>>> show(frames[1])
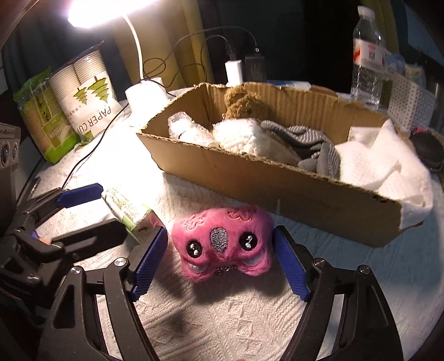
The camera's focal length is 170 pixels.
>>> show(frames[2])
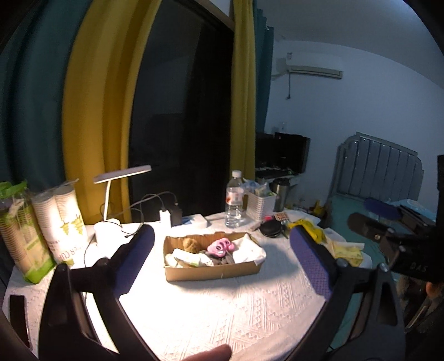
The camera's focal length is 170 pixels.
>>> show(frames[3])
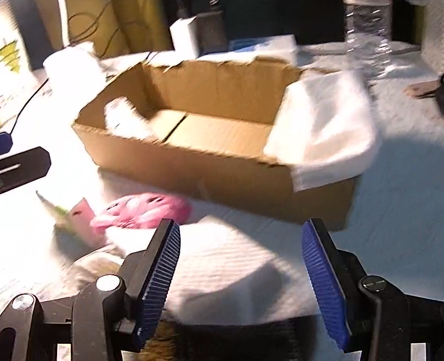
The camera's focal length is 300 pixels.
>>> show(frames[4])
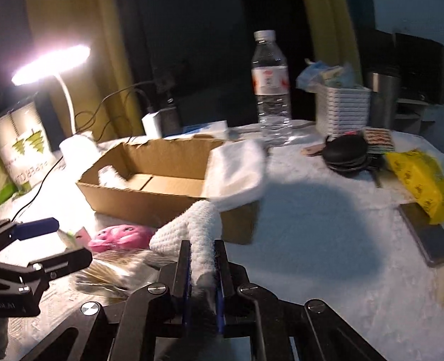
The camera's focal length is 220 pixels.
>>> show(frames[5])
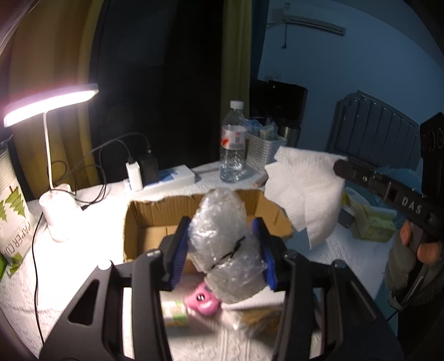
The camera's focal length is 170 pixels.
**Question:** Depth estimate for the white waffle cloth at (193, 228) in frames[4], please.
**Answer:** 12.9 cm

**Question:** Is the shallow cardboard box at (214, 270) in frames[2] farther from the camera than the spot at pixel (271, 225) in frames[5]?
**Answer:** yes

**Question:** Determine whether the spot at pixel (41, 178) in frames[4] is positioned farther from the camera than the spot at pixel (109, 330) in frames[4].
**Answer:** yes

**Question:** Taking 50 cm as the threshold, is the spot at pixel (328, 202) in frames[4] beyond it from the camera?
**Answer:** no

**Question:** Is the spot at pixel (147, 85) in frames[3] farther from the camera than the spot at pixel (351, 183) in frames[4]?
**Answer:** yes

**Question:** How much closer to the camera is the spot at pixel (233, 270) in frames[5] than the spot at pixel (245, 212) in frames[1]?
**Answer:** 3.6 cm

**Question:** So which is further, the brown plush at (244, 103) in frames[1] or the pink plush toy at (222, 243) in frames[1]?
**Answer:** the brown plush

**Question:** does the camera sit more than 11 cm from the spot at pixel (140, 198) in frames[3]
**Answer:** yes

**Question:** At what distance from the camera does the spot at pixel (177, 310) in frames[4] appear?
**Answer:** 7.0 cm

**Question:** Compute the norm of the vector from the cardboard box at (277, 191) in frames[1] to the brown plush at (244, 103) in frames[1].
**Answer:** 11.1 cm

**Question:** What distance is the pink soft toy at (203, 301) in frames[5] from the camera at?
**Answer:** 17.5 cm

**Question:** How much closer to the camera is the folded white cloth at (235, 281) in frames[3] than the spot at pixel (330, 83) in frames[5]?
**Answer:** 134.1 cm

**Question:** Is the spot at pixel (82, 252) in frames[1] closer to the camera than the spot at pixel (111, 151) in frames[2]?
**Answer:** yes

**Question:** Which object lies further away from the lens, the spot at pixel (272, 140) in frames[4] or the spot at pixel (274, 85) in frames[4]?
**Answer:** the spot at pixel (272, 140) in frames[4]

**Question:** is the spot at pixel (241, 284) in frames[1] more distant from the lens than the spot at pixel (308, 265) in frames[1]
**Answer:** yes

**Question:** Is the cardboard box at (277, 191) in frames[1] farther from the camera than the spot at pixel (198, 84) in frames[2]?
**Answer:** no

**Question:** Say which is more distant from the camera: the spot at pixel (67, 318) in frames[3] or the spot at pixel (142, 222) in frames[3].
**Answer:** the spot at pixel (142, 222) in frames[3]

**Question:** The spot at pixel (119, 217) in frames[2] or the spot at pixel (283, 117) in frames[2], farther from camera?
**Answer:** the spot at pixel (283, 117) in frames[2]

